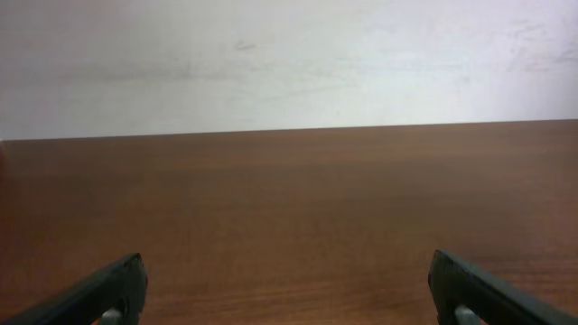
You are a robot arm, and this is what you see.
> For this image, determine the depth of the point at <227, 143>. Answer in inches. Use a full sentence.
The distance between the lens and the point at <227, 143> is 22.8 in.
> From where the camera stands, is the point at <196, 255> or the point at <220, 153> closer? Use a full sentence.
Of the point at <196, 255> and the point at <220, 153>, the one in front from the camera's view is the point at <196, 255>.
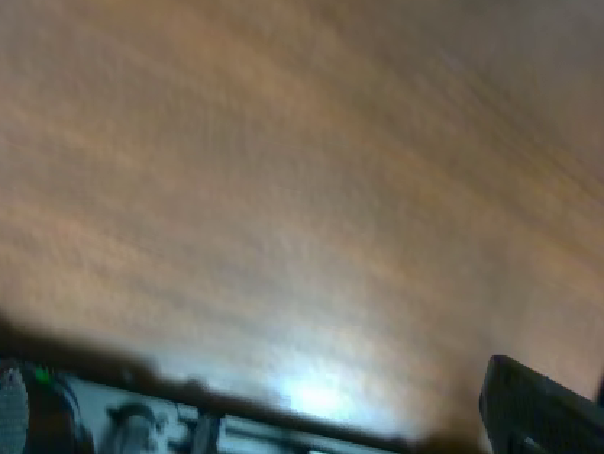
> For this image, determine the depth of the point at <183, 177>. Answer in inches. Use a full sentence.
The distance between the lens and the point at <183, 177> is 13.4 in.
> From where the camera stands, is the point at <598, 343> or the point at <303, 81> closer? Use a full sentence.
Of the point at <598, 343> and the point at <303, 81>, the one in front from the camera's view is the point at <303, 81>.
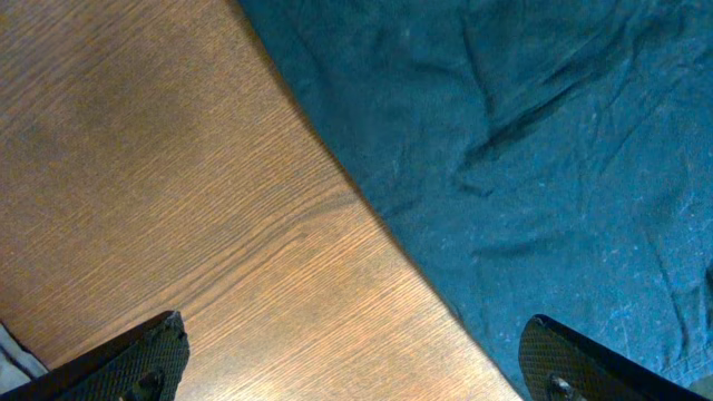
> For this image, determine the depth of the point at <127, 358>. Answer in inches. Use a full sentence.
The distance between the lens and the point at <127, 358> is 2.8 in.
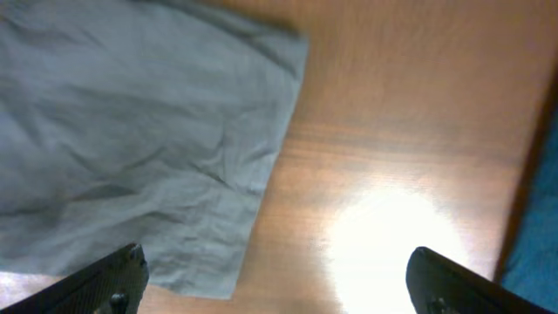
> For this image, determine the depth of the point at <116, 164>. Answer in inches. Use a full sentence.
The distance between the lens and the point at <116, 164> is 11.7 in.
